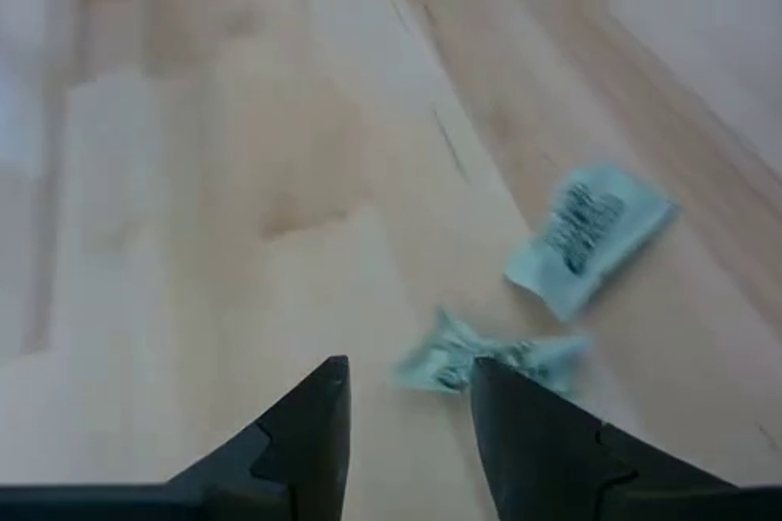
**Question:** Is the gripper going to be short of the green-and-white Stevia packet located at (611, 212) even after moving 0.028 meters in the direction it points?
A: No B: Yes
**Answer:** B

**Question:** how far left-right is the green-and-white Stevia packet located at (611, 212) relative to the hand
A: 0.066 meters right B: 0.066 meters left
**Answer:** A

**Question:** How far above or below the gripper's pointing line is the green-and-white Stevia packet located at (611, 212) in the wrist camera image?
A: 0.024 meters down B: 0.024 meters up
**Answer:** B

